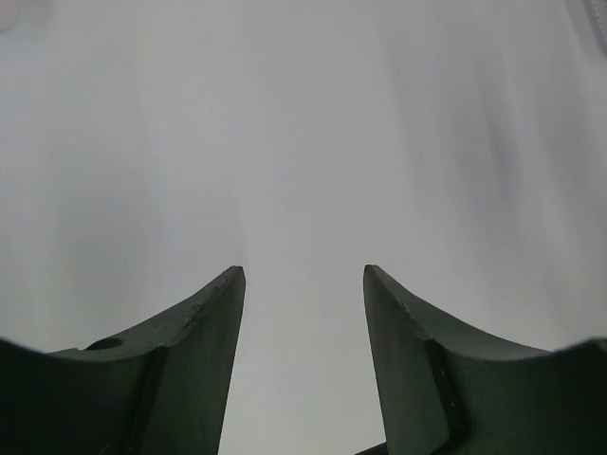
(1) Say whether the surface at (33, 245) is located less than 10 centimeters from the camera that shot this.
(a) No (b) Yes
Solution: a
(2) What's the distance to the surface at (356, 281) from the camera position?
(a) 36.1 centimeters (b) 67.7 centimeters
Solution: a
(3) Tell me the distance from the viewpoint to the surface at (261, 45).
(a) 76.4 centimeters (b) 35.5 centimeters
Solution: b
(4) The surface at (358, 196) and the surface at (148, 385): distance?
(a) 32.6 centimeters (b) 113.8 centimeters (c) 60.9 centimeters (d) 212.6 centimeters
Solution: a
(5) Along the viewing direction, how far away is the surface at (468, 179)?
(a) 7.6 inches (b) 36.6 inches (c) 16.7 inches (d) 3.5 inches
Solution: c
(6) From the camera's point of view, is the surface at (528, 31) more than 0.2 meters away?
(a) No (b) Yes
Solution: b
